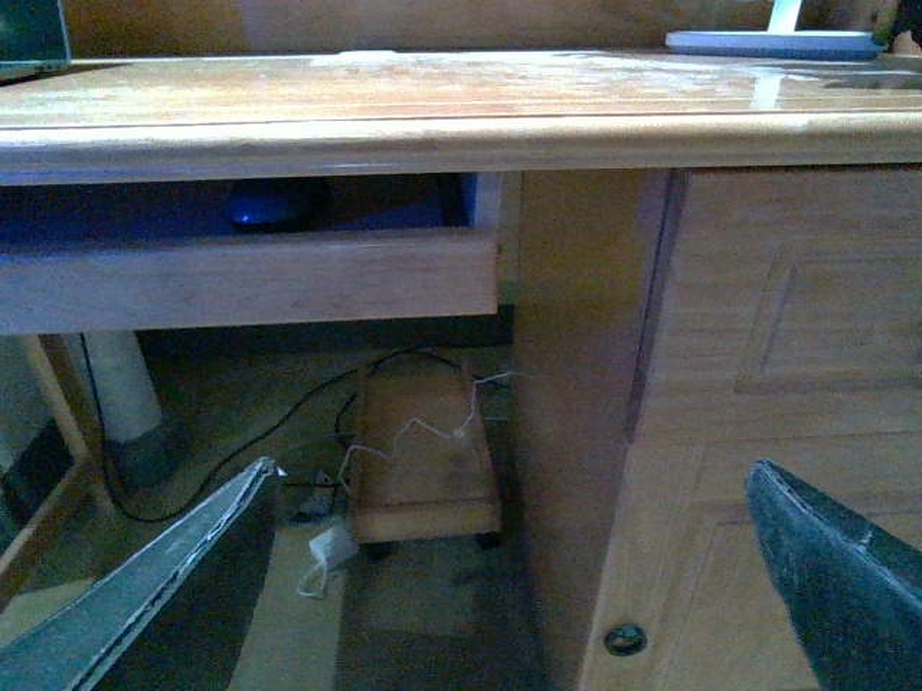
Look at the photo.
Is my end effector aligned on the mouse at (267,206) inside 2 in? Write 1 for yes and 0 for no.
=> 0
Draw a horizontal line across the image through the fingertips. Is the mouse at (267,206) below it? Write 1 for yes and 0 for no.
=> 0
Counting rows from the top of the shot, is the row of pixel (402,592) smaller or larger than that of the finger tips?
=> larger
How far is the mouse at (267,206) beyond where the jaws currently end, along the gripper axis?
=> 23.8 cm
